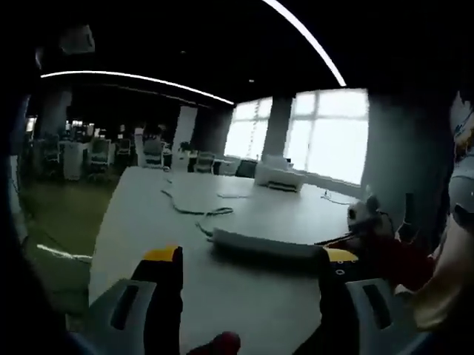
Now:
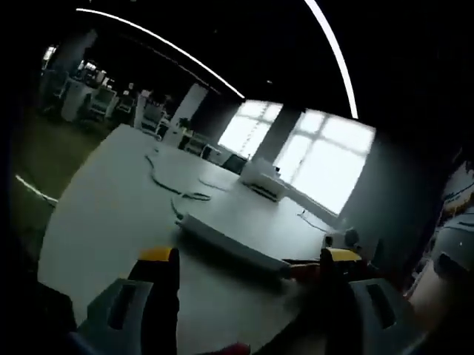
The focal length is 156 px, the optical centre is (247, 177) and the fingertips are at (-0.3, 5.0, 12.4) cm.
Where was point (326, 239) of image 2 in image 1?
[349, 212]
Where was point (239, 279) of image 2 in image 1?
[275, 275]
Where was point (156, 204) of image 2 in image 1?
[184, 230]
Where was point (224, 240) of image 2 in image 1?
[255, 243]
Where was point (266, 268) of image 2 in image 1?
[301, 257]
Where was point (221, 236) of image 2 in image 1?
[251, 239]
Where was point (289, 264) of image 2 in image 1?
[321, 246]
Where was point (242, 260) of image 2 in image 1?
[277, 256]
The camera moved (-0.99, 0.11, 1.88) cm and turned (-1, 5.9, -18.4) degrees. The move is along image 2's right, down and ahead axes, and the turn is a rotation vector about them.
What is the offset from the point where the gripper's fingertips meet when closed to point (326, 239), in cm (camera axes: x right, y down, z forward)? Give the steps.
In image 1: (349, 212)
Lens distortion: too large to triangulate
Depth by eye ≈ 28.6 cm
Right of the camera ≈ 17.0 cm
Down from the camera ≈ 13.3 cm
From the fingertips = (right, down, depth) - fingertips = (17.0, 13.3, 28.6) - (-0.3, 5.0, 12.4) = (17.3, 8.3, 16.2) cm
Between the fingers? no
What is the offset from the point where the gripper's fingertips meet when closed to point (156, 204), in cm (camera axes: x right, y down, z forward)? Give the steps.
In image 1: (184, 230)
Lens distortion: too large to triangulate
Depth by eye ≈ 30.1 cm
Right of the camera ≈ -20.1 cm
Down from the camera ≈ 6.0 cm
From the fingertips = (right, down, depth) - fingertips = (-20.1, 6.0, 30.1) - (-0.3, 5.0, 12.4) = (-19.8, 1.0, 17.7) cm
Between the fingers? no
